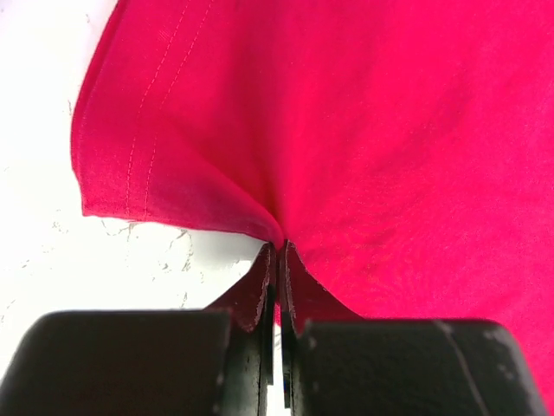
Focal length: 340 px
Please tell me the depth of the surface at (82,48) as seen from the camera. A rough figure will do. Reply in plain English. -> The camera depth at the surface at (82,48) is 11 cm.
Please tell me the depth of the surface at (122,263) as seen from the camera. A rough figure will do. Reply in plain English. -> The camera depth at the surface at (122,263) is 14 cm.
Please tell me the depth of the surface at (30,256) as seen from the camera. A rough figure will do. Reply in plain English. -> The camera depth at the surface at (30,256) is 13 cm.
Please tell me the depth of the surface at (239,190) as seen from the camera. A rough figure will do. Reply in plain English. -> The camera depth at the surface at (239,190) is 14 cm.
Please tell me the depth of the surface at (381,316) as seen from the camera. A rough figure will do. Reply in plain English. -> The camera depth at the surface at (381,316) is 18 cm.
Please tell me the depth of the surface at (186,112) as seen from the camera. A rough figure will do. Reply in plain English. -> The camera depth at the surface at (186,112) is 12 cm.
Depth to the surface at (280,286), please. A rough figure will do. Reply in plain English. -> The estimated depth of the surface at (280,286) from the camera is 10 cm.
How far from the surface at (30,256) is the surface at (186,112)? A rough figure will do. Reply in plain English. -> The straight-line distance between the surface at (186,112) and the surface at (30,256) is 8 cm.
